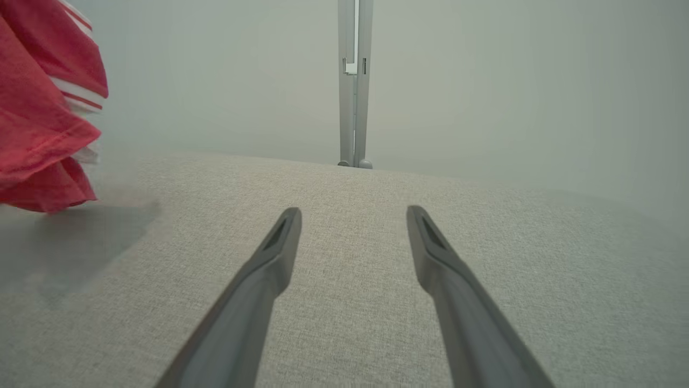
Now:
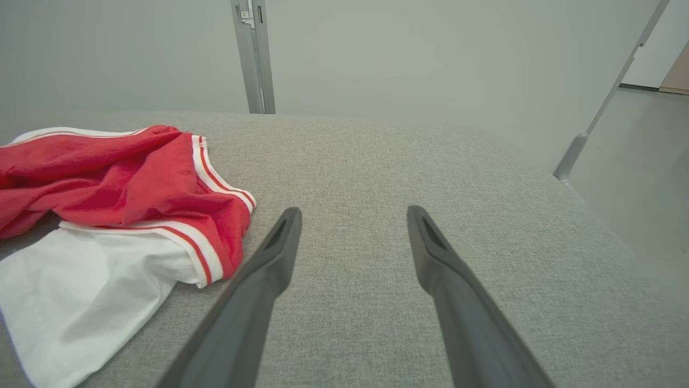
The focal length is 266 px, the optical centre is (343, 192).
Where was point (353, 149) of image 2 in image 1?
[478, 232]
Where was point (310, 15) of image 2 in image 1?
[415, 66]
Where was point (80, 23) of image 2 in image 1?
[204, 69]
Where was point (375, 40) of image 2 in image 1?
[482, 91]
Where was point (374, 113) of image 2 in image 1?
[471, 165]
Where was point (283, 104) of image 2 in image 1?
[373, 150]
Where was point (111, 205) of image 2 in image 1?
hidden
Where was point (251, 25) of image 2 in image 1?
[354, 75]
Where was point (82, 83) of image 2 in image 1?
[197, 120]
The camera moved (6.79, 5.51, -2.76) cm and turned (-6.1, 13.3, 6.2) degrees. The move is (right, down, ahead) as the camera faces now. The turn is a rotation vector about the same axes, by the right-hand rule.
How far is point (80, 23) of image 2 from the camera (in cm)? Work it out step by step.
In image 1: (204, 69)
Lens distortion: too large to triangulate
Depth ≈ 60.7 cm
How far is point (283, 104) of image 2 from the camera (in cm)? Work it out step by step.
In image 1: (373, 150)
Lens distortion: small
Corrected for the turn = (373, 150) rotated by (6.1, -13.3, -6.2) degrees = (305, 120)
Shift in x = 305 − 283 = 22 px
Pixels from centre = 305 − 343 = -38 px
Depth = (focal length × move right − pixels from centre × move ahead) / shift = (266 × 6.79 − (-38) × (-2.76)) / 22 = (1806.14 − 104.88) / 22 = 1701.26 / 22 = 77.3 cm
